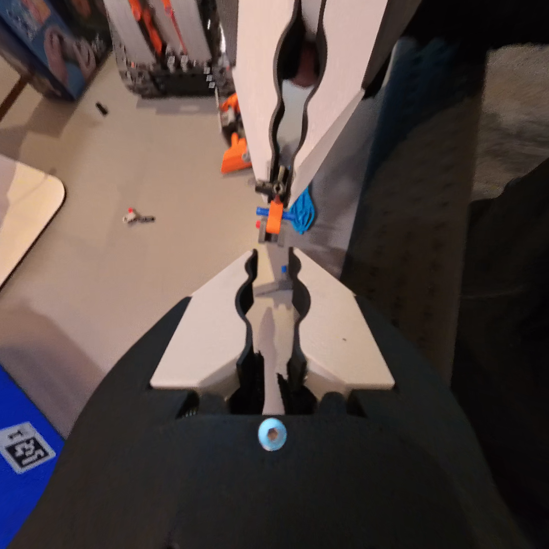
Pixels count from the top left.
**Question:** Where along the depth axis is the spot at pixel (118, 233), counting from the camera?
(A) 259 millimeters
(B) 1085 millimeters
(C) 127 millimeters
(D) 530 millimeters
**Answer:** A

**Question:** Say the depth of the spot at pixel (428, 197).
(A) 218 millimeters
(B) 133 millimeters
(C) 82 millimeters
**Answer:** A

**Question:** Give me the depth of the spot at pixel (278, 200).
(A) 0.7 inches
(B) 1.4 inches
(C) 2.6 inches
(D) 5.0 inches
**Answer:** D

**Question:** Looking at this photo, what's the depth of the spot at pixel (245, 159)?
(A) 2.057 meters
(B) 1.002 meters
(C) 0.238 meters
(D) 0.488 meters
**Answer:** C

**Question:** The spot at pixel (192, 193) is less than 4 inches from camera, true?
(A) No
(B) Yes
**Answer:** A

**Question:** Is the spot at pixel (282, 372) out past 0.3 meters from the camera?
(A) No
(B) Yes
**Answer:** A

